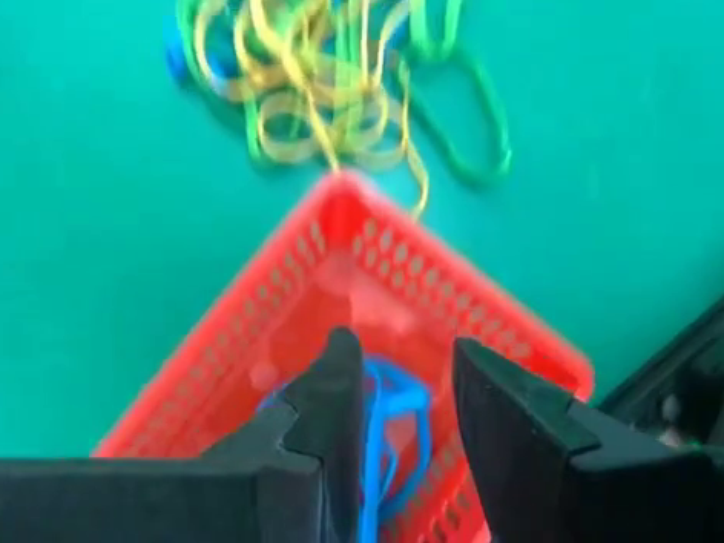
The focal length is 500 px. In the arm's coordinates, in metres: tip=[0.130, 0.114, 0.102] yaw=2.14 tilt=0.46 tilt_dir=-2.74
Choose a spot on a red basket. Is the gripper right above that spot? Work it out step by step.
Red basket: pixel (350, 269)
Where the gripper would land: (368, 336)
Gap right in the picture: about -0.009 m
Gap up in the picture: about 0.029 m
Picture right, in the arm's axes = (cos(yaw), sin(yaw)) = (cos(2.14), sin(2.14)) = (-0.539, 0.842)
Picture up, in the arm's axes = (-sin(yaw), cos(yaw)) = (-0.842, -0.539)
Move = gap right * picture right + gap up * picture up = -0.009 * (-0.539, 0.842) + 0.029 * (-0.842, -0.539) = (-0.020, -0.023) m
Goal = tip + move = (0.130, 0.114) + (-0.020, -0.023) = (0.110, 0.091) m
Length of the move = sqrt((-0.020)^2 + (-0.023)^2) = 0.030 m
Lined up (within 0.02 m)? 0.030 >= 0.02, so no
